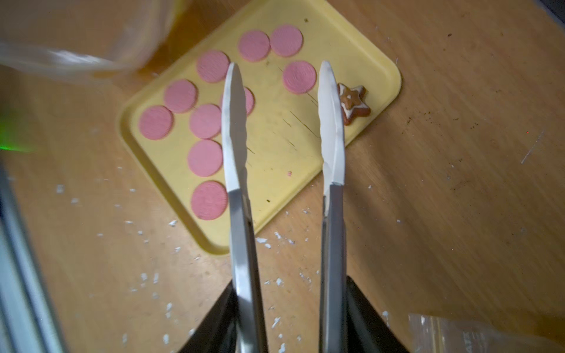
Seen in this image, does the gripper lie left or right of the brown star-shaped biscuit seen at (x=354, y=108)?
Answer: left
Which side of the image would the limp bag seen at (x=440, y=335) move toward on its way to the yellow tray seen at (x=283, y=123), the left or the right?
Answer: left
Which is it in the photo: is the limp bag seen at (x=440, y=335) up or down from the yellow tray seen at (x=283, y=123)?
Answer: down
